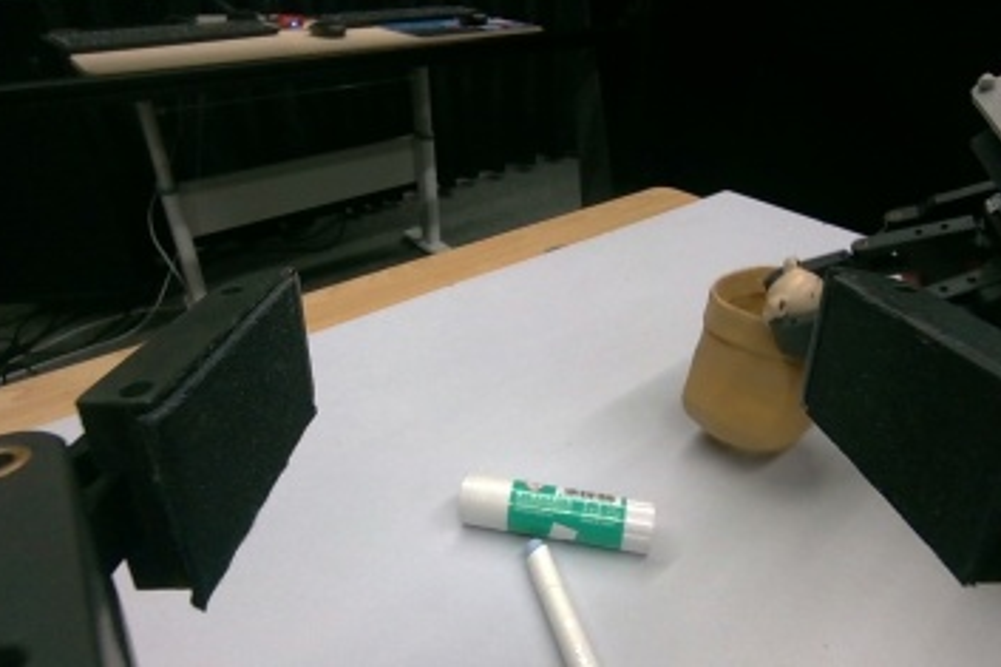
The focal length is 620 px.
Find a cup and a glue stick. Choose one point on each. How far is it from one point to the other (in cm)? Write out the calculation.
Cup: pixel (744, 390), depth ≈ 32.1 cm
Glue stick: pixel (596, 517), depth ≈ 29.8 cm
Gap across the image ≈ 10.0 cm
Depth gap = 32.1 − 29.8 = 2.3 cm
Total distance = √(gap across the image² + depth gap²) = √(10.0² + 2.3²) = 10.3 cm
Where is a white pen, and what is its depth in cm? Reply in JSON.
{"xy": [543, 571], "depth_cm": 28.7}
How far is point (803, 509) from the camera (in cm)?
32.9
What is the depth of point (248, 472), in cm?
8.2
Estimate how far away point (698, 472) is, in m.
0.352
